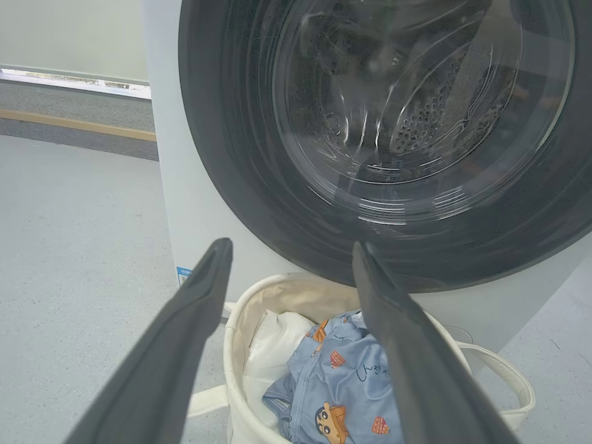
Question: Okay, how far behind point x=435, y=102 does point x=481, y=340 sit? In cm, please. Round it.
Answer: 17

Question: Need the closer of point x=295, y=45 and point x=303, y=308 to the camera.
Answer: point x=295, y=45

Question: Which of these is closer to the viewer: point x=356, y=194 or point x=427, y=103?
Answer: point x=427, y=103

